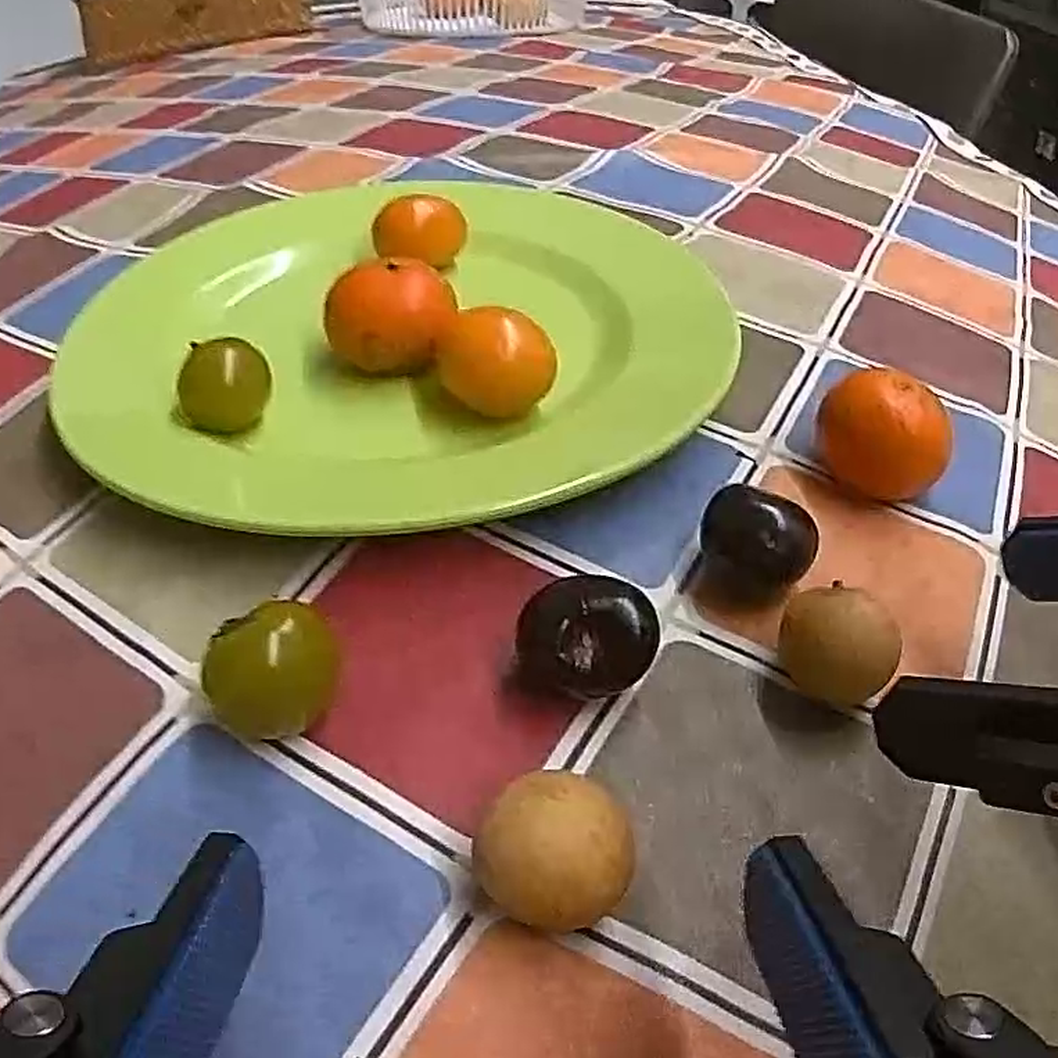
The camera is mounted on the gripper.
Would you mind estimating how wide the green tomato at <269, 664> is? A rough figure will do. Say it as you would aloud.

Twenty-eight millimetres.

